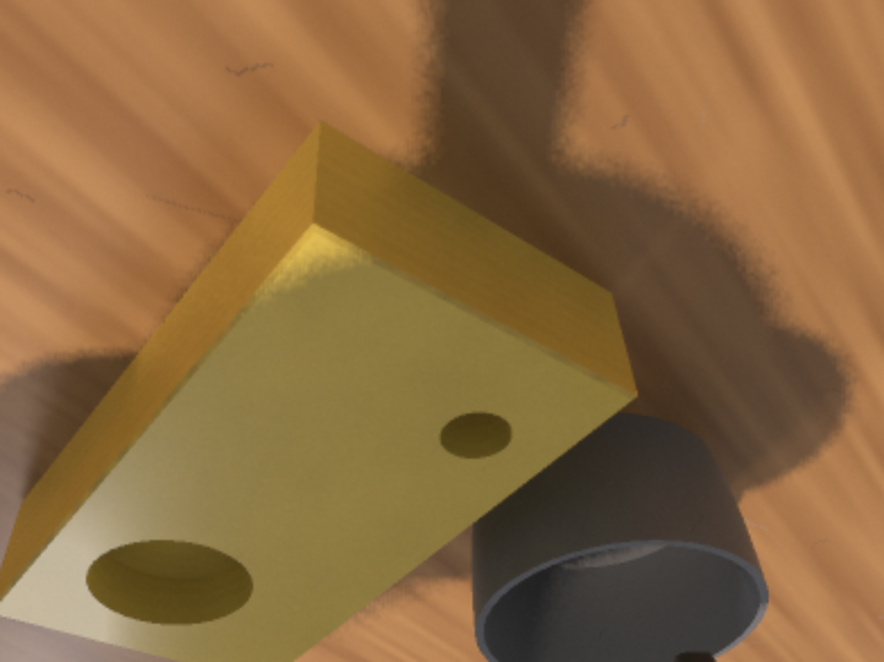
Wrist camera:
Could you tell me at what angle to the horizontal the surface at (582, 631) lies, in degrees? 87
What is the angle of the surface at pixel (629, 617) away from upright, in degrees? 3
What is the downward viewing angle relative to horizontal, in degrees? 45
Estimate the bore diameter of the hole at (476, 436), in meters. 0.009
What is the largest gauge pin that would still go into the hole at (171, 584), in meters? 0.022
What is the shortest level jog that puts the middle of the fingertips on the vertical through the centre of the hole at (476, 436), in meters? 0.028
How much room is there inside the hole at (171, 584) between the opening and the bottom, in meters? 0.008
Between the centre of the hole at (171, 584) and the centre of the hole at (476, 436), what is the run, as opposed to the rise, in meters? 0.051
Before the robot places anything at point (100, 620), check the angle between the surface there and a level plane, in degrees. 1
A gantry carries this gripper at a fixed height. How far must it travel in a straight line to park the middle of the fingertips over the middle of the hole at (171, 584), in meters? 0.024
